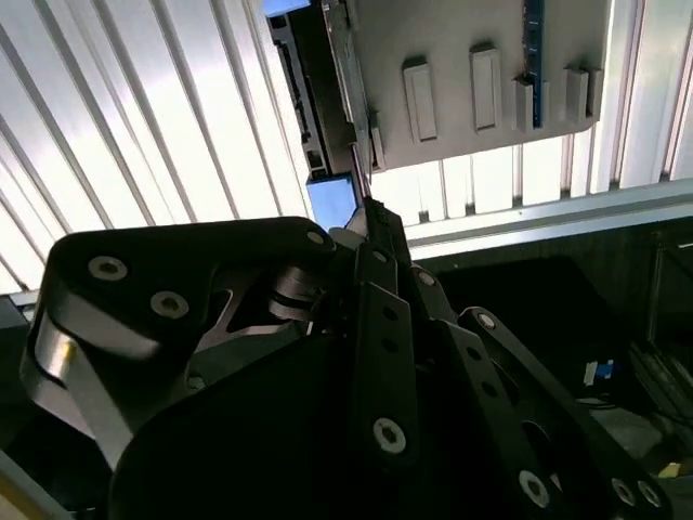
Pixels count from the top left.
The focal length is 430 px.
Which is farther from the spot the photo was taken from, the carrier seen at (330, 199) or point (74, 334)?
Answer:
carrier seen at (330, 199)
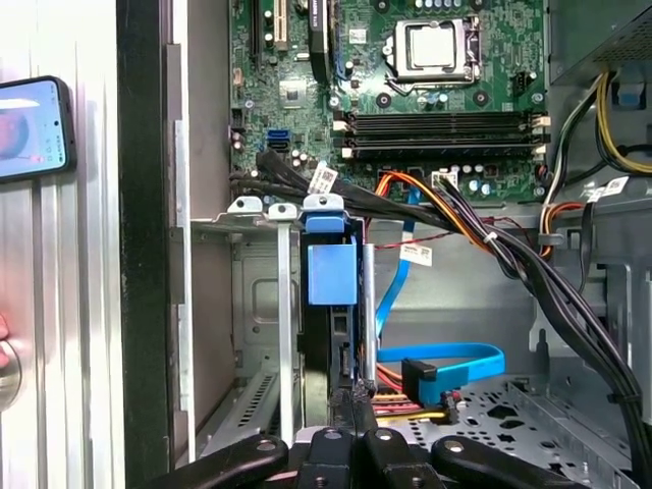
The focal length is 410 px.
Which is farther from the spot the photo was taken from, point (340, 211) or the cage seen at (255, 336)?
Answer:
cage seen at (255, 336)
